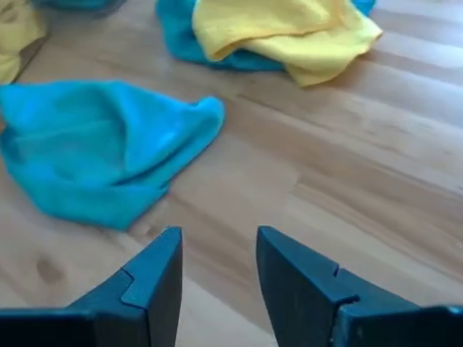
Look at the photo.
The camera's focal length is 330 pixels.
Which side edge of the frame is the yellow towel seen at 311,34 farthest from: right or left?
Left.
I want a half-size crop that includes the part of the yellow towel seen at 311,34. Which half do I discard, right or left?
Left.
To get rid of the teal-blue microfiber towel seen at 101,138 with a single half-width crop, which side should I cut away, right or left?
Left.
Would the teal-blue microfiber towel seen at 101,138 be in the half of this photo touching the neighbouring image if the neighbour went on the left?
Yes.
